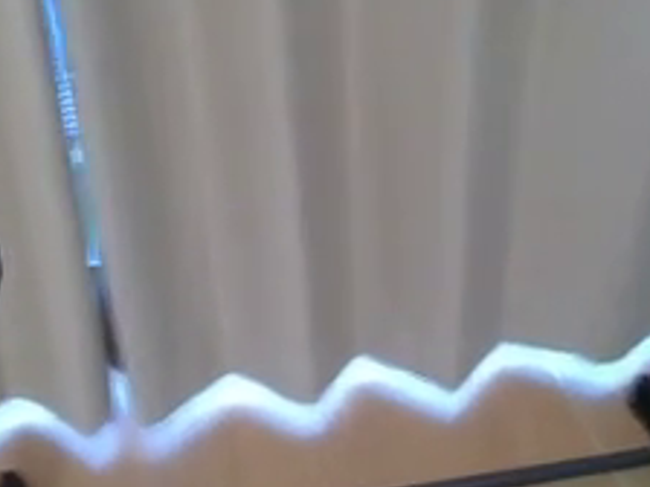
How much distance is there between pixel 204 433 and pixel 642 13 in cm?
65.5

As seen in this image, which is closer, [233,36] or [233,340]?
[233,36]

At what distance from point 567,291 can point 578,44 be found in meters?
0.295

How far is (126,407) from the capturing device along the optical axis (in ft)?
3.608

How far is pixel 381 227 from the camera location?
1.042 m

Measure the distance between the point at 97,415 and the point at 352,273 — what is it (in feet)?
1.114

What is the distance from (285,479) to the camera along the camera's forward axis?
105.0 cm

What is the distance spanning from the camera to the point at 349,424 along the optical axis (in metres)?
1.123

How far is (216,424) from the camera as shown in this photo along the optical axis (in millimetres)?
1122

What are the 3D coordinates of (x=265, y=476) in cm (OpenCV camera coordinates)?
(-7.1, 26.3, 105.5)

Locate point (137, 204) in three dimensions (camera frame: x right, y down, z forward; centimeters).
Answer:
(-19.5, -4.1, 96.3)

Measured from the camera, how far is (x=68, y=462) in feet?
3.536

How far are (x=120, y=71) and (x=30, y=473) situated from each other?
0.486m

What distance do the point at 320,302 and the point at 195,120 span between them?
0.818ft

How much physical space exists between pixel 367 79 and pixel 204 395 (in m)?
0.430

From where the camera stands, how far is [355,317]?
43.73 inches

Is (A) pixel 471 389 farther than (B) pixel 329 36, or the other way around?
(A) pixel 471 389

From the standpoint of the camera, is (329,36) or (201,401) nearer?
(329,36)

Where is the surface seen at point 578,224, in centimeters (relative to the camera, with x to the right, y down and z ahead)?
(27.5, -2.1, 106.9)

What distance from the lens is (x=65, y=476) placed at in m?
1.061

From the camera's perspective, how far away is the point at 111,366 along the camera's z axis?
42.42 inches
